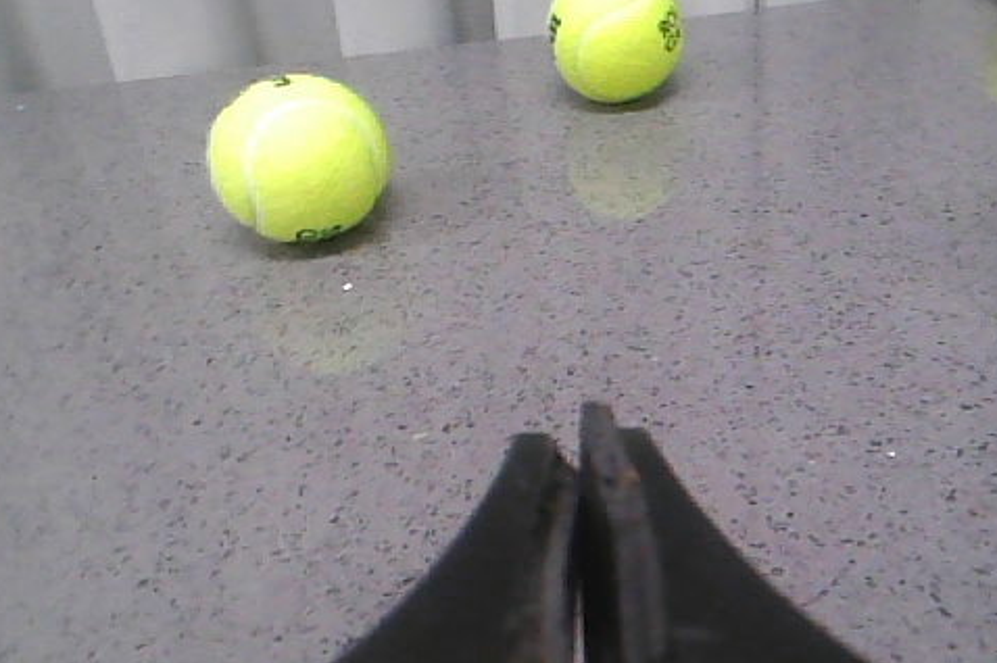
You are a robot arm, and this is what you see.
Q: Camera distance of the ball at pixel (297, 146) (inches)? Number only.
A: 15.6
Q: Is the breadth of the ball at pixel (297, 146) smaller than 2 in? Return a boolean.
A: False
